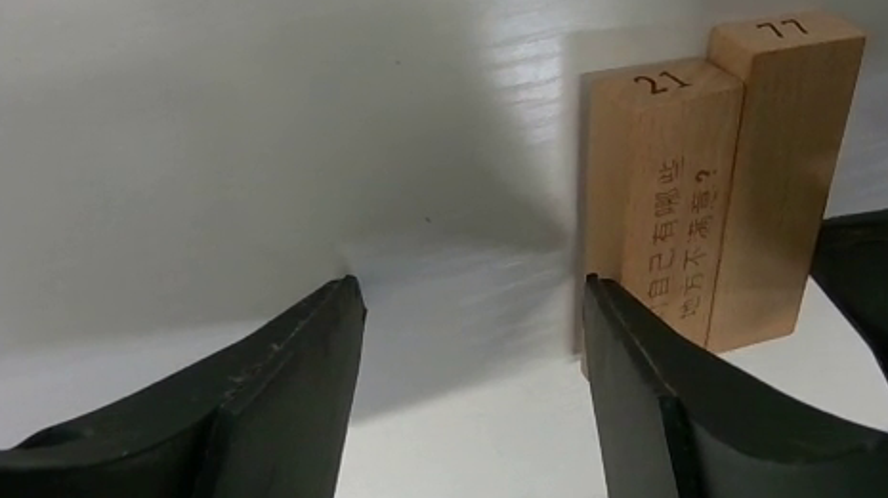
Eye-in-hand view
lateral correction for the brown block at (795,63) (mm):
right: 59
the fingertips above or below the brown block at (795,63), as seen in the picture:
below
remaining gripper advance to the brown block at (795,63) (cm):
2.1
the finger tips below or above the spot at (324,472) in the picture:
above
